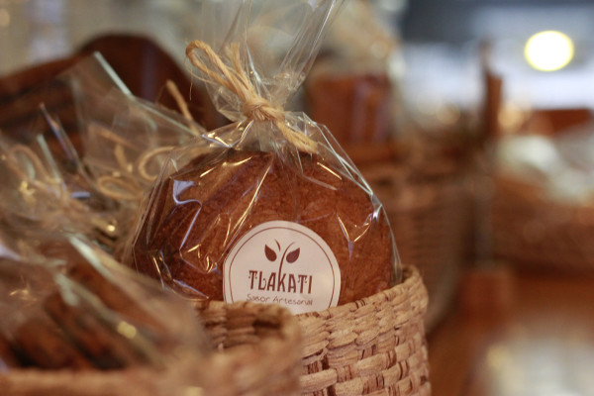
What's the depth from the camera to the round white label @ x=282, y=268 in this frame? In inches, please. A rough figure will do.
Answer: 16
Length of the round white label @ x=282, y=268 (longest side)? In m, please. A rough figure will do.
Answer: 0.05
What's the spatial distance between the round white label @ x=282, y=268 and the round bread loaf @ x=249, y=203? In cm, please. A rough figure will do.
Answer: 3
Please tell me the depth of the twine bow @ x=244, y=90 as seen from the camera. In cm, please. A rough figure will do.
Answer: 44
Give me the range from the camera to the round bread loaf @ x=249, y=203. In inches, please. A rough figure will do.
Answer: 17
